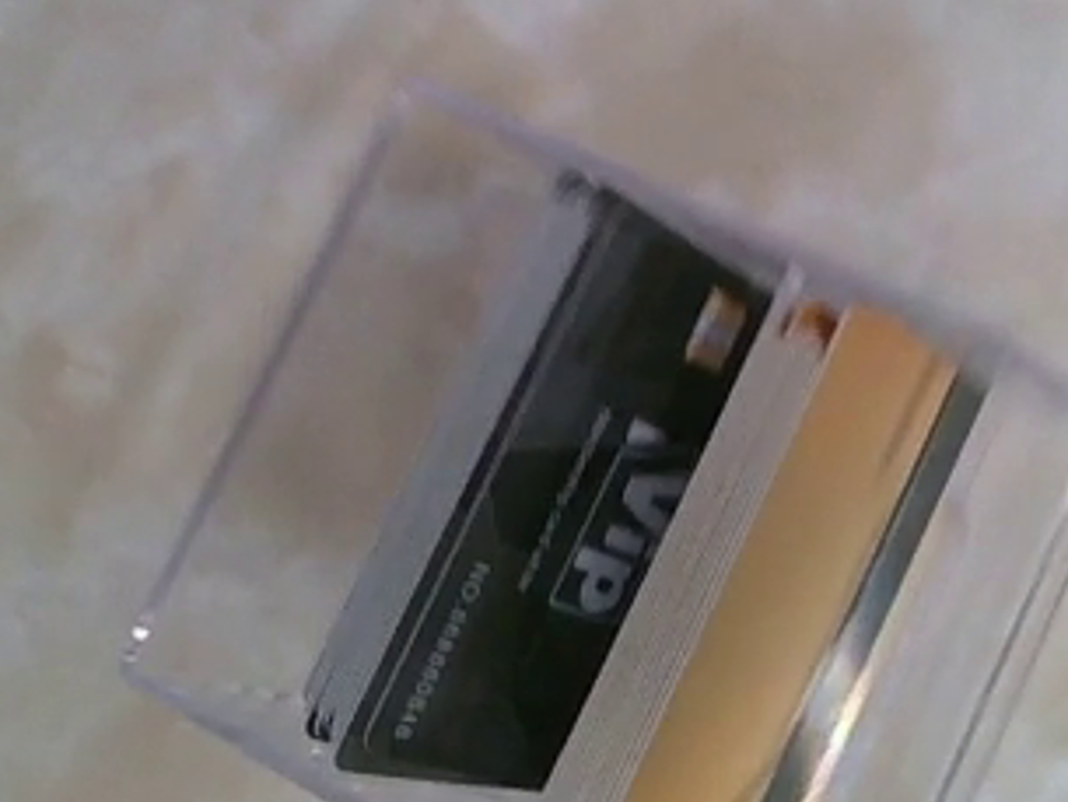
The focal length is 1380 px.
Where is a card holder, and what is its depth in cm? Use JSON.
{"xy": [667, 611], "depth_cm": 19.1}
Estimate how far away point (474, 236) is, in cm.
27.8
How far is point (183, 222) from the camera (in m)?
0.301
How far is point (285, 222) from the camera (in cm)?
29.3
